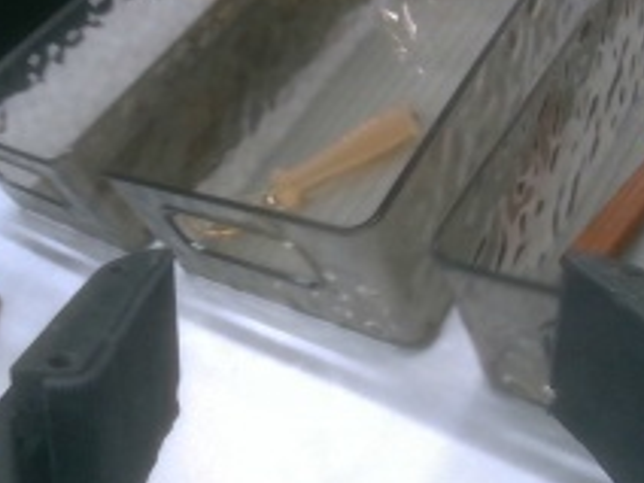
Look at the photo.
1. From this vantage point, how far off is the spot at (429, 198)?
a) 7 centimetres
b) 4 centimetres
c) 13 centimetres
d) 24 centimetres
d
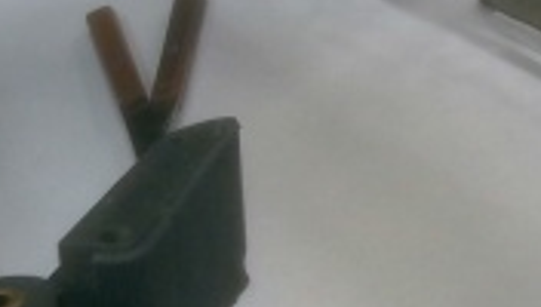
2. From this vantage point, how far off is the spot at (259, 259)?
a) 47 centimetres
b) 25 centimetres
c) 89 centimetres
b
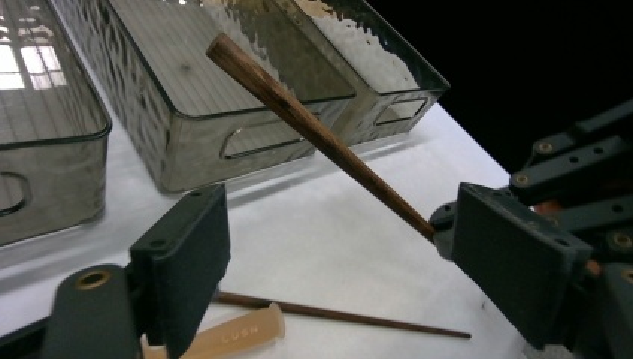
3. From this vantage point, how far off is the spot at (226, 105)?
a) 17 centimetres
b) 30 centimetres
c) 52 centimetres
b
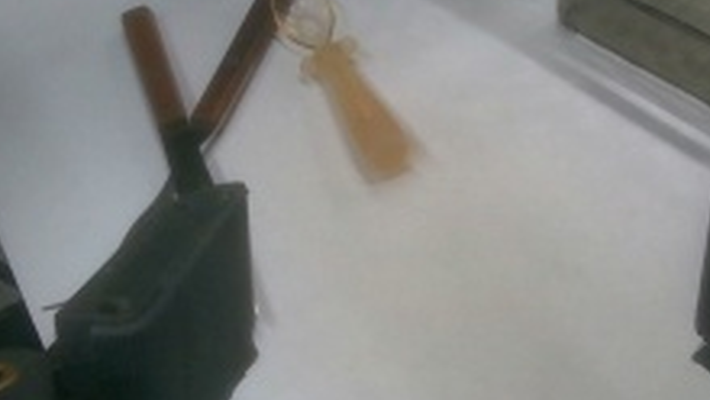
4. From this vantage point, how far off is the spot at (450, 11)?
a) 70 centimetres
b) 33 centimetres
b
